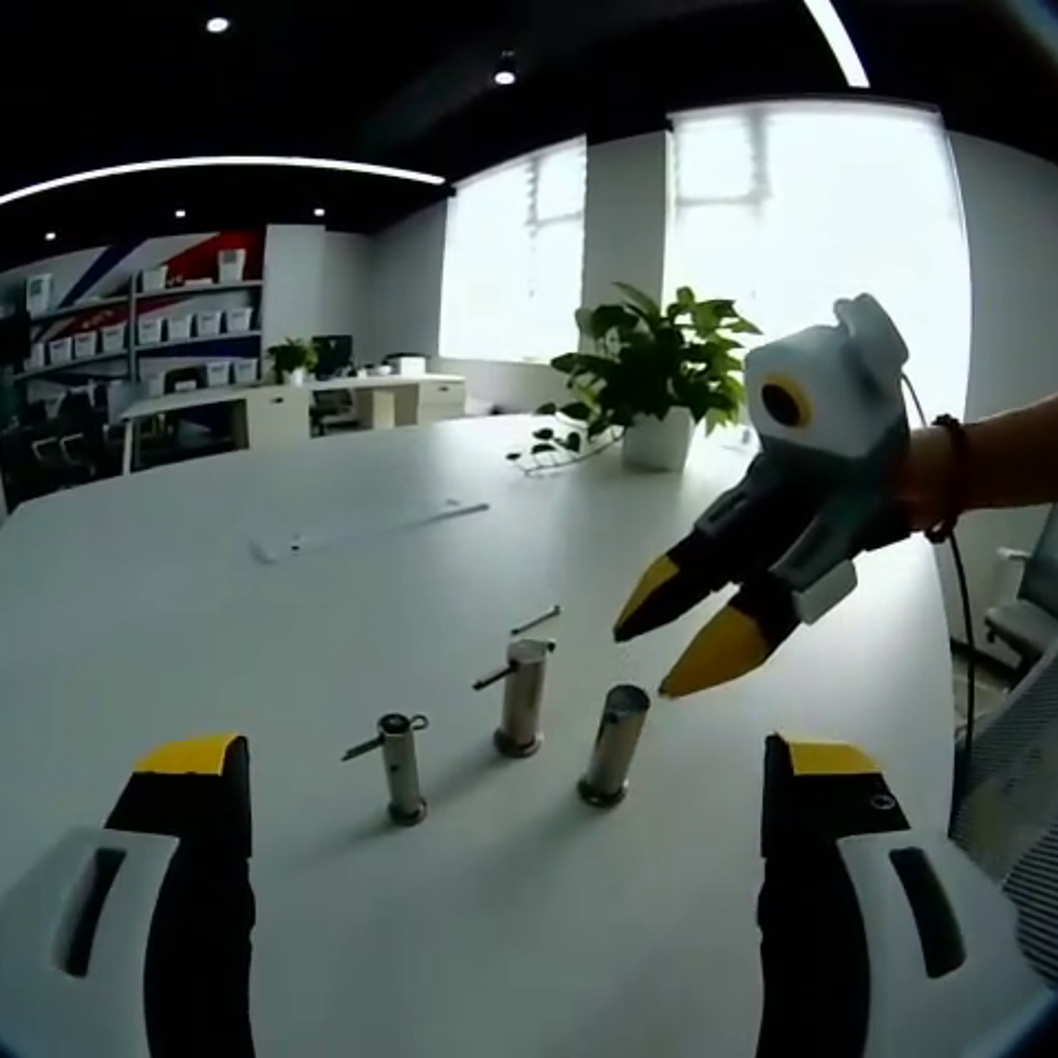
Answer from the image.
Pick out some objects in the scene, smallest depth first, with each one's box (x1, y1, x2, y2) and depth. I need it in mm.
metal cylinder: [377, 714, 428, 827]; 181 mm
metal cylinder: [577, 683, 650, 807]; 194 mm
metal cylinder: [494, 639, 553, 758]; 227 mm
green potted plant: [527, 284, 760, 472]; 757 mm
green potted plant: [269, 339, 317, 386]; 2920 mm
white storage bin: [137, 315, 163, 346]; 3360 mm
white storage bin: [218, 249, 247, 284]; 3774 mm
white storage bin: [227, 306, 253, 333]; 4075 mm

